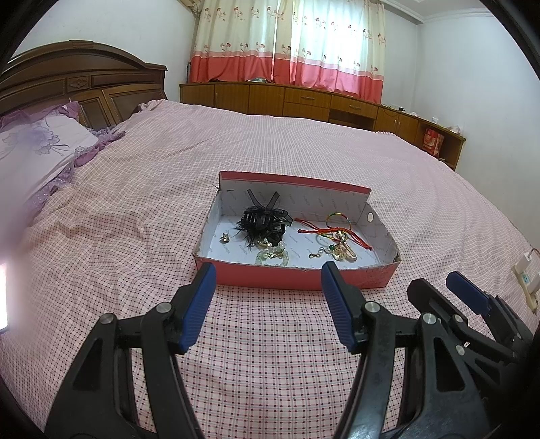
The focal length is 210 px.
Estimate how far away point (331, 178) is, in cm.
51.1
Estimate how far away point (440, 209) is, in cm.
43.1
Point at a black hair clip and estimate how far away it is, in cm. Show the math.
Position in the image: (263, 223)
Edge pixels: (242, 214), (285, 227)
Apparent span = sqrt((285 - 242)**2 + (227 - 214)**2) = 45 px
Actual span ~ 6.7 cm
Depth = focal length * actual span / apparent span = 210 * 6.7 / 45 = 31.3 cm
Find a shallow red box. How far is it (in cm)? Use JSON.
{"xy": [290, 277], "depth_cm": 22.6}
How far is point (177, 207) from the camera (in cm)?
35.5
